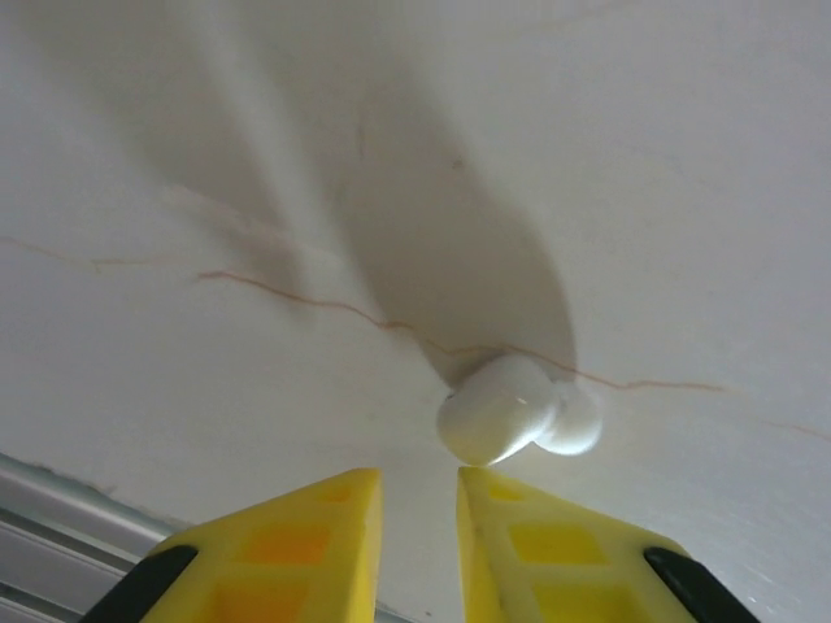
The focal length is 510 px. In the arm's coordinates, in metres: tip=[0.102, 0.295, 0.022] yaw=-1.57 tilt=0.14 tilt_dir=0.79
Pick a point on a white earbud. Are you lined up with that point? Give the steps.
White earbud: pixel (517, 413)
Spot straight below the gripper: (425, 458)
Gap right in the image ~ 0.016 m
Gap up in the image ~ 0.017 m
Image right, in the arm's axes = (cos(yaw), sin(yaw)) = (cos(-1.57), sin(-1.57)) = (0.001, -1.000)
Image up, in the arm's axes = (-sin(yaw), cos(yaw)) = (1.000, 0.001)
Move = gap right * image right + gap up * image up = 0.016 * (0.001, -1.000) + 0.017 * (1.000, 0.001) = (0.017, -0.016) m
New position = tip + move = (0.102, 0.295) + (0.017, -0.016) = (0.119, 0.279) m
Length of the move = sqrt(0.017**2 + (-0.016)**2) = 0.023 m
Lined up (within 0.02 m)? 0.023 >= 0.02, so no
